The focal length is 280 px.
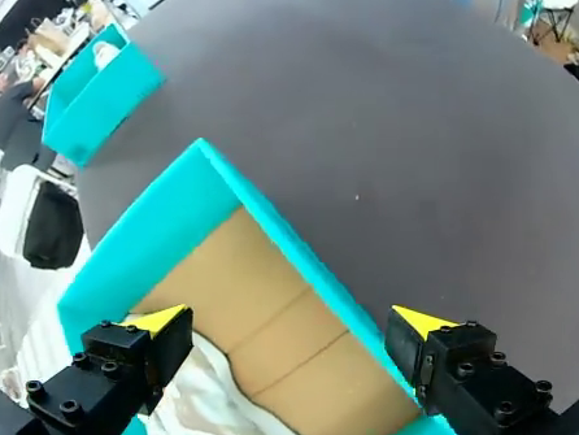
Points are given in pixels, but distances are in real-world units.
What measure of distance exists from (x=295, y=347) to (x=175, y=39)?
786 millimetres

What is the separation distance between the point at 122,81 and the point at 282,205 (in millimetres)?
465

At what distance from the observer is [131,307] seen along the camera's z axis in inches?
14.00

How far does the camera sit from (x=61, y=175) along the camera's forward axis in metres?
1.80

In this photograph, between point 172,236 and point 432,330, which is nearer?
point 432,330

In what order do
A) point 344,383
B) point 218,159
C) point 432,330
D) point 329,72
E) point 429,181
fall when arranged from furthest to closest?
point 329,72 > point 429,181 > point 344,383 > point 218,159 > point 432,330

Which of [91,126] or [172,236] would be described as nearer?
[172,236]

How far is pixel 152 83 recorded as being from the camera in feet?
1.72

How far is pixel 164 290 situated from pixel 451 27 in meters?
0.70

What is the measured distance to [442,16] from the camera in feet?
1.29

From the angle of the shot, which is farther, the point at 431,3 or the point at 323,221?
the point at 431,3

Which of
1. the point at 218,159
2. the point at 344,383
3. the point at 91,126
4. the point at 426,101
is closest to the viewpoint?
the point at 218,159

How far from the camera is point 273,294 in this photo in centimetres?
32.1

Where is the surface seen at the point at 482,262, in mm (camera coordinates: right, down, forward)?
(229, 56, 265)

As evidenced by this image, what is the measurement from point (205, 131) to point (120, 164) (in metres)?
0.22

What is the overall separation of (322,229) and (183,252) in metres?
0.19

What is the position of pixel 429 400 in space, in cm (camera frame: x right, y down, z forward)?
(4.4, 5.8, 6.4)

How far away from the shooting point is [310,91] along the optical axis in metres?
0.41

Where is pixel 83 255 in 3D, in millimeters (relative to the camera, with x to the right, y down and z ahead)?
(-895, 174, 945)

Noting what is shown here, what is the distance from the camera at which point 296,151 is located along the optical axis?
0.38 m

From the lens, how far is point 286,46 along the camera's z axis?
0.46 m

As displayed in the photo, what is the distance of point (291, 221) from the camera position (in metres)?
0.35

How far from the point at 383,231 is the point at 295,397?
22.6 centimetres
